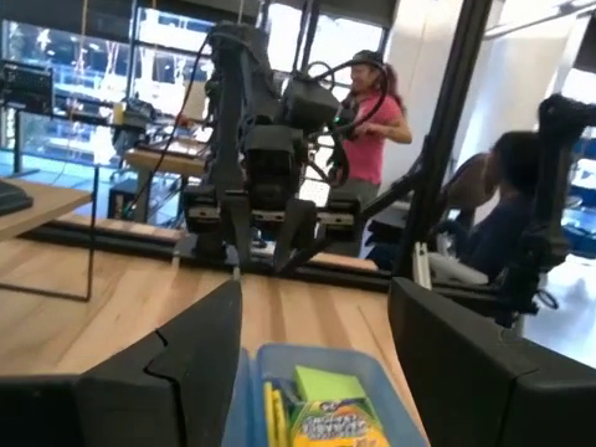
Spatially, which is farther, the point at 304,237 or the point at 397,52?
the point at 397,52

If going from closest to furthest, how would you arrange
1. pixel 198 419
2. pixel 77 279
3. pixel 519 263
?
1. pixel 198 419
2. pixel 77 279
3. pixel 519 263

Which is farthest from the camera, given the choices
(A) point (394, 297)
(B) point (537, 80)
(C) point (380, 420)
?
(B) point (537, 80)

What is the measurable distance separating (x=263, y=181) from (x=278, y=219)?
43 millimetres

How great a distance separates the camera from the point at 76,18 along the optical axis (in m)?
3.551

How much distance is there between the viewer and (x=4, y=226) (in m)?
0.332

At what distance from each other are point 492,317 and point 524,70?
155.52 inches

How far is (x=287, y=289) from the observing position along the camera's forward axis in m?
0.700

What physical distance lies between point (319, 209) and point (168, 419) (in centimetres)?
37.5

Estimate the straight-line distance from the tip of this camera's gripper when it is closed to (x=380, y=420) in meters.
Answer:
0.366

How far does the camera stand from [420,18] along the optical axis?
153.09 inches

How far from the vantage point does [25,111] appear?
3570mm

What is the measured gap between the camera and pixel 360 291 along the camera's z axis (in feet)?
2.511

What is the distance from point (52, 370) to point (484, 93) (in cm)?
451.6

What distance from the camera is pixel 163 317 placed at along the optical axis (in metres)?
0.527

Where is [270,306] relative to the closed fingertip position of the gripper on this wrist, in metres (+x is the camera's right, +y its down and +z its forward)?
(-0.049, 0.109, 0.518)

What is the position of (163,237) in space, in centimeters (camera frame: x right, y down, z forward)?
(-26.4, 2.8, 77.2)

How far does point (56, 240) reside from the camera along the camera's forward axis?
68.3cm

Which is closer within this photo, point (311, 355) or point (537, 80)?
point (311, 355)

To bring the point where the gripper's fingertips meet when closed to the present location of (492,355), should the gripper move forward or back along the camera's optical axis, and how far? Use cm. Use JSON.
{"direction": "back", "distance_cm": 4.4}

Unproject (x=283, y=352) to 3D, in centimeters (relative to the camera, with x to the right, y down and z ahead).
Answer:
(-1.7, 14.3, 44.5)

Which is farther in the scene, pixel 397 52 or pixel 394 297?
pixel 397 52

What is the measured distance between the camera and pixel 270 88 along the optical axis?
1.906ft

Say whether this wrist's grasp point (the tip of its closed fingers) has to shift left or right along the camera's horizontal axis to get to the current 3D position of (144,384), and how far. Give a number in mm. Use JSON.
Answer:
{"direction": "left", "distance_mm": 24}

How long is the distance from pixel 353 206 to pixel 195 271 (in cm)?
37.8

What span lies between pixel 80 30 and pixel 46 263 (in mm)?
3844

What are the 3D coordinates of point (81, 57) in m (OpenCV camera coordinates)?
(-2.010, -1.536, 3.609)
